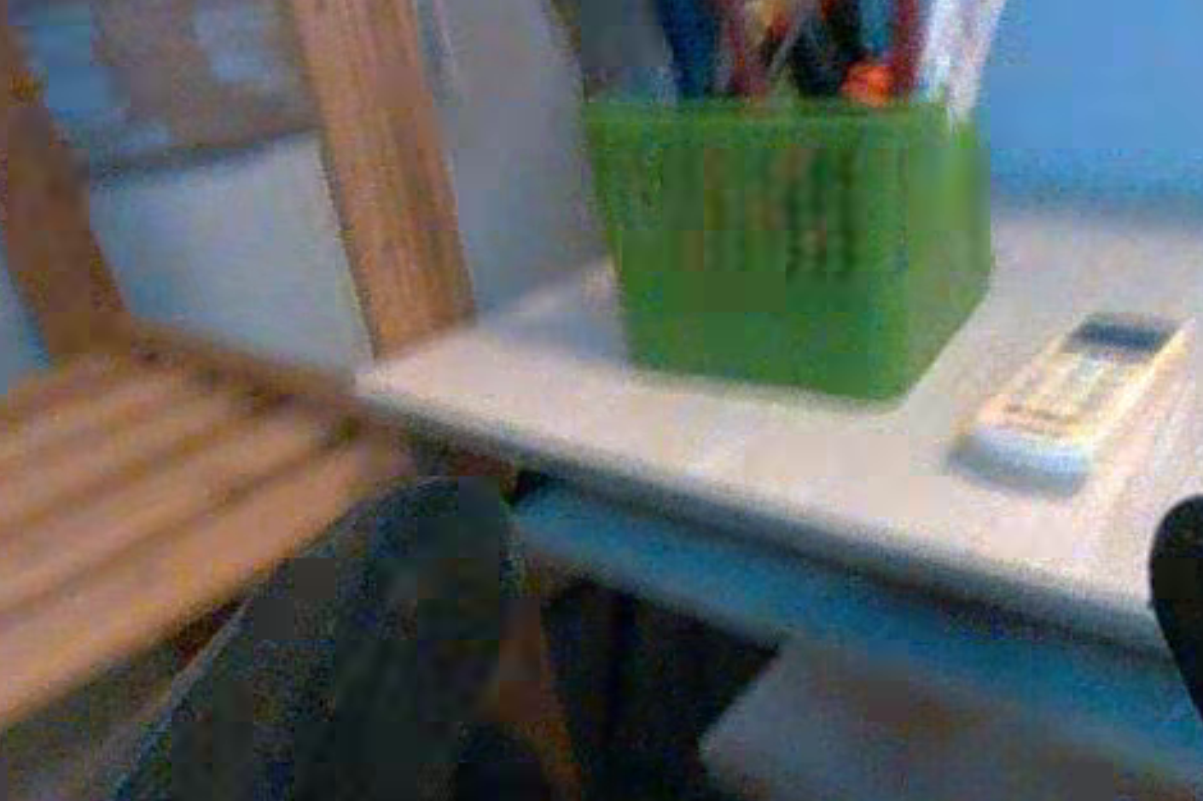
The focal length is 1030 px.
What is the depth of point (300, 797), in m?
0.061
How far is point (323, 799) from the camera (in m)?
0.063
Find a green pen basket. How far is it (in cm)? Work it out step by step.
Location: (781, 231)
Edges: (784, 384), (788, 100)
Size in pixels = sqrt((788 - 784)**2 + (384 - 100)**2) = 284 px
Real size ~ 11.8 cm
Distance from the camera = focal length * real size / size in pixels = 1030 * 11.8 / 284 = 42.8 cm
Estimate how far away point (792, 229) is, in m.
0.416
